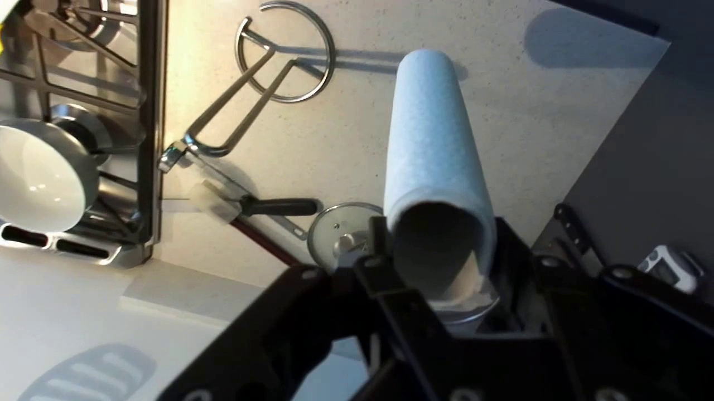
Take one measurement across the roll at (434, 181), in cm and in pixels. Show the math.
Actual size ≈ 4.3 cm
Endpoints: (384, 193), (482, 171)
Apparent size = sqrt((482 - 384)^2 + (193 - 171)^2) = 100 px
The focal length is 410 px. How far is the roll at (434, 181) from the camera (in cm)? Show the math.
Depth = focal length * actual size / apparent size = 410 * 4.3 / 100 = 17.6 cm
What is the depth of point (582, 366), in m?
0.076
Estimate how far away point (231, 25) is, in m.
0.557
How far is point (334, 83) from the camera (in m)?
0.592
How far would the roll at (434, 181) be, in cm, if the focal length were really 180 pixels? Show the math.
Depth = focal length * actual size / apparent size = 180 * 4.3 / 100 = 7.7 cm
